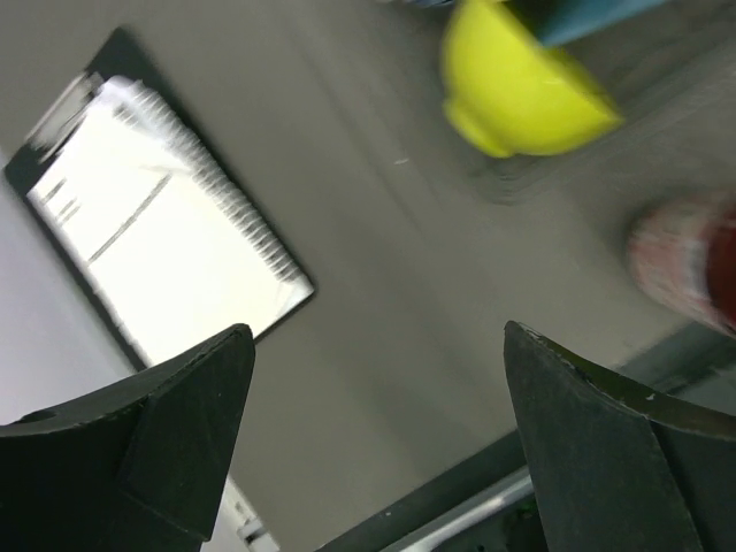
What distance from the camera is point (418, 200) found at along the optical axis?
362 millimetres

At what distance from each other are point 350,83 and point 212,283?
211 mm

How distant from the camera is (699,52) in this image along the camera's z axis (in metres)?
0.303

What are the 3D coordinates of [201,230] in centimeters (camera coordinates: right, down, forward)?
(-15.3, -4.1, 39.7)

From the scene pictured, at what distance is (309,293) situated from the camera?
15.14 inches

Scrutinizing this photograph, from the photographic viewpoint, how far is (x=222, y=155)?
1.315 ft

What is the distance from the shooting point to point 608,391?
8.8 centimetres

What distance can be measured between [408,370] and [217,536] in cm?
27.4

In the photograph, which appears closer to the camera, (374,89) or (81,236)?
(374,89)

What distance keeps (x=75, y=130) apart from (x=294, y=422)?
1.144 ft

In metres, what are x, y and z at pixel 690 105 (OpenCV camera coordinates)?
(0.220, -0.119, 0.308)

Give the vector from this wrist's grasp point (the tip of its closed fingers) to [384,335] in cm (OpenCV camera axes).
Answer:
(0.8, 3.0, 23.1)

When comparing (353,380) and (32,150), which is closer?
(353,380)

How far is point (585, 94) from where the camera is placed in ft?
0.712

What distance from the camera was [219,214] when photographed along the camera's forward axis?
0.387 m

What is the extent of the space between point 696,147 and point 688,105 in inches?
1.18

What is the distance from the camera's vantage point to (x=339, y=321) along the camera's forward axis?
1.277 feet

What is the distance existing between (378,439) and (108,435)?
344 mm

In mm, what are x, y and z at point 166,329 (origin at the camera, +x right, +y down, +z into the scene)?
(-198, 50, 425)

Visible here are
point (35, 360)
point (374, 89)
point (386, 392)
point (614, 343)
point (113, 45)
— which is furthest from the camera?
point (35, 360)

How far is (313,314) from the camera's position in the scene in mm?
395

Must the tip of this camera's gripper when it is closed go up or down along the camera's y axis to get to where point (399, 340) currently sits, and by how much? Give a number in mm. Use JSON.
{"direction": "down", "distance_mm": 35}

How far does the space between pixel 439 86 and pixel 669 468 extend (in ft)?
1.099

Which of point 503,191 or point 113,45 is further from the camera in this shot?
point 113,45

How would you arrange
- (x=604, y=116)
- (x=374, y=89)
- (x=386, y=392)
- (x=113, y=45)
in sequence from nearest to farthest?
(x=604, y=116) → (x=374, y=89) → (x=386, y=392) → (x=113, y=45)

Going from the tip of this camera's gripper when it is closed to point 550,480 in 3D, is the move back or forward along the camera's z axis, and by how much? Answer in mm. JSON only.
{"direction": "back", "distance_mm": 41}

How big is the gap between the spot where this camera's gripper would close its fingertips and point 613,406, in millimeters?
81
